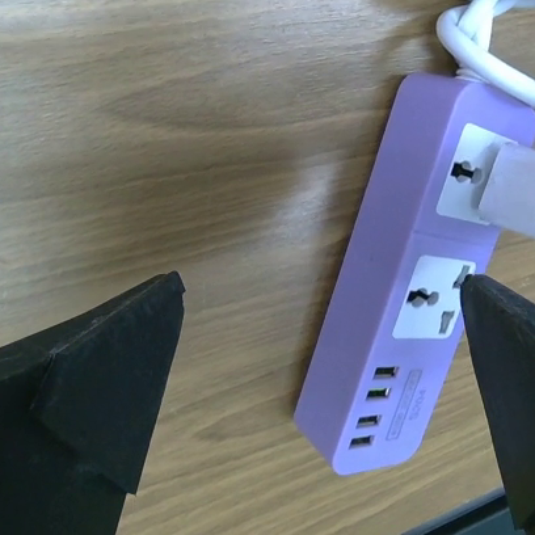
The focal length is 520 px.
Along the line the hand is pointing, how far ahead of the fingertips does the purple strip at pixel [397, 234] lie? 1.3 inches more.
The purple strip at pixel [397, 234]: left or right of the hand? Looks like right.
